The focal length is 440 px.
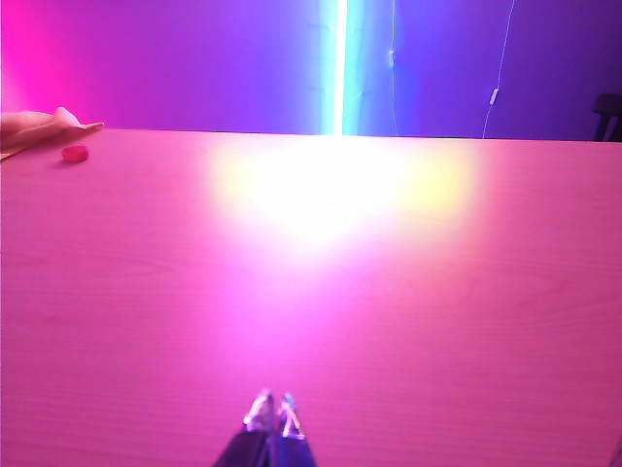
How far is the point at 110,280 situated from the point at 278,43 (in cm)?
161.0

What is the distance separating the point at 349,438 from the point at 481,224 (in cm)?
29.4

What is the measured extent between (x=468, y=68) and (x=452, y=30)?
169 millimetres

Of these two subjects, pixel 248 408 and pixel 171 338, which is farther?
pixel 171 338

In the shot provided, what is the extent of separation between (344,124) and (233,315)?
69.40 inches

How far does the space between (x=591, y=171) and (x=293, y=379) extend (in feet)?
1.701

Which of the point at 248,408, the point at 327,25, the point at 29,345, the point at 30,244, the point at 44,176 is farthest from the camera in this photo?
the point at 327,25

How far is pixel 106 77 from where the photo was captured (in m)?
1.910

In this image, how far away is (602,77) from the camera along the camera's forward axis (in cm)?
176.6

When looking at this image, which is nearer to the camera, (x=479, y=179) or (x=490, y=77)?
(x=479, y=179)

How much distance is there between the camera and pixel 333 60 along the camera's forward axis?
1.820 metres

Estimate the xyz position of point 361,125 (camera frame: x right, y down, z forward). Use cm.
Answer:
(18.9, -49.5, 199.3)

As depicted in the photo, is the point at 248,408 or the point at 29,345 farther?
the point at 29,345

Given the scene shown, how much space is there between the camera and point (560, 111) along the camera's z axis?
1.860m

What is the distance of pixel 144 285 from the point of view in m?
0.372

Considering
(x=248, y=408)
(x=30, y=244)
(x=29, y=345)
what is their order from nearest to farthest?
1. (x=248, y=408)
2. (x=29, y=345)
3. (x=30, y=244)

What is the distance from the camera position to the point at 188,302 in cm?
35.3

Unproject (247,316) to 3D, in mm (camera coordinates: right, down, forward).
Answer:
(-55, 63, 338)

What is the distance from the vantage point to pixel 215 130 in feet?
6.506

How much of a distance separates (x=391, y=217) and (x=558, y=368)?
0.748ft

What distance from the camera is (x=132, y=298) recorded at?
1.174 ft

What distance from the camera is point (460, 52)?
5.901 feet

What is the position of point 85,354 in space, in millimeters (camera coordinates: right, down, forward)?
(-161, 82, 304)
